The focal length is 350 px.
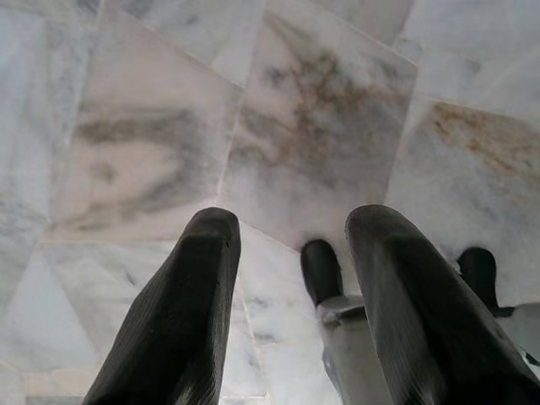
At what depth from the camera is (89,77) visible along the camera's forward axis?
0.659m

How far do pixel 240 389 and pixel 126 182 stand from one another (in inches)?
18.24

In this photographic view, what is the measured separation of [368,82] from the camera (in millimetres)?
647

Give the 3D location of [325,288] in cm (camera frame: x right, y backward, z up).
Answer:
(9.0, -60.9, -15.0)

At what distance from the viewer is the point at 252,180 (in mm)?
656

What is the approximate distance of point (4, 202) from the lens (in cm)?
67.6

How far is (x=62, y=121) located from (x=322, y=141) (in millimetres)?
509

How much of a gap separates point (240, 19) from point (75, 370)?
2.522 ft

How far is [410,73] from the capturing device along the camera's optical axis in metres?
0.645

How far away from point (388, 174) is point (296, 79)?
250 mm

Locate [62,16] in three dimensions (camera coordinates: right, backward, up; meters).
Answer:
(-0.411, -0.658, 0.365)

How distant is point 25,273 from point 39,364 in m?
0.188

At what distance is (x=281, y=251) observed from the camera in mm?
659

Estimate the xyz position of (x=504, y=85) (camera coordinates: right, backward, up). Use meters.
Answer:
(0.433, -0.642, 0.224)

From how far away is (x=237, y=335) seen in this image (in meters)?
0.668

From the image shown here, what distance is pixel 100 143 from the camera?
2.172 feet

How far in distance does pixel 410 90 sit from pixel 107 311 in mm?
730

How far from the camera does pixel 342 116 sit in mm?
649
